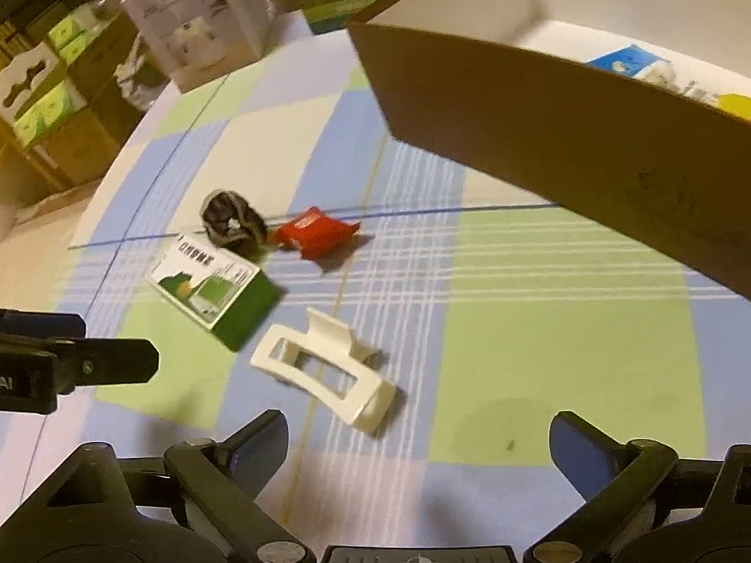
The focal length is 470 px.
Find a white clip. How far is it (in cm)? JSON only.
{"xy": [326, 339], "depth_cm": 26.5}
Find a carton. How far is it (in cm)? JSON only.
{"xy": [204, 12], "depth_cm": 47.5}
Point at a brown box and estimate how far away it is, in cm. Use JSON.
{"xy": [474, 55], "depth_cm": 24.1}
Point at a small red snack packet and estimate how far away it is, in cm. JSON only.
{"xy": [312, 231], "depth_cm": 32.1}
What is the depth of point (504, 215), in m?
0.316
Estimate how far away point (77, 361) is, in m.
0.144
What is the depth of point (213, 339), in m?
0.326
